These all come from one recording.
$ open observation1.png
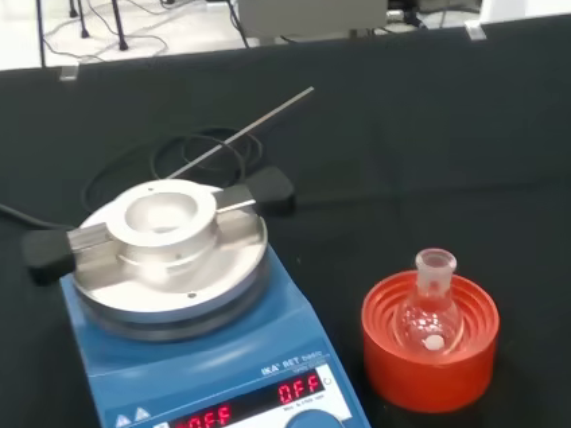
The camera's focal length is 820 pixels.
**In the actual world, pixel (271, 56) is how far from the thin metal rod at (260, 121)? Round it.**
16 centimeters

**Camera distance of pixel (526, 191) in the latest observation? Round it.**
76 centimeters

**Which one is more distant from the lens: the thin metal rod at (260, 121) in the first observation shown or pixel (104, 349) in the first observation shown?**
The thin metal rod at (260, 121) in the first observation shown

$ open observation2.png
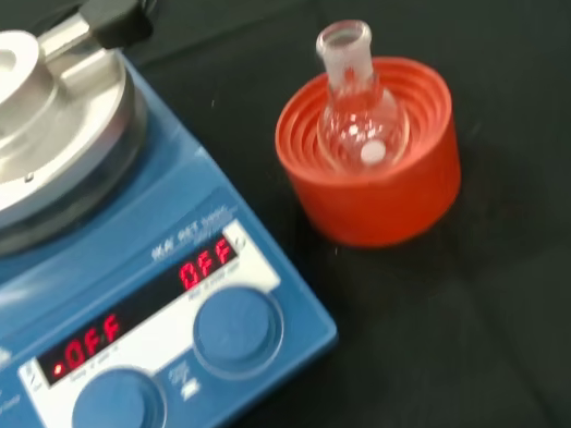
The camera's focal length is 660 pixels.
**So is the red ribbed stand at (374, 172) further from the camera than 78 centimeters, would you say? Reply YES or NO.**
NO

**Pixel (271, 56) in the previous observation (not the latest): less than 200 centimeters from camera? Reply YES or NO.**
YES

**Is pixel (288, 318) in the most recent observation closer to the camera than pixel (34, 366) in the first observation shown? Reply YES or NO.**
YES

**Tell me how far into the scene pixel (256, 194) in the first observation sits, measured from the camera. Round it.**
59 centimeters

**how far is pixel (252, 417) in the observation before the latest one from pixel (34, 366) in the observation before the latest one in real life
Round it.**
20 centimeters

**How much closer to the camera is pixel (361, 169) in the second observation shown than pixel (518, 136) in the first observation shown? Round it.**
50 centimeters

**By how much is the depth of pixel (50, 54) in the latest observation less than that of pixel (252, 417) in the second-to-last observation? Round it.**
16 centimeters

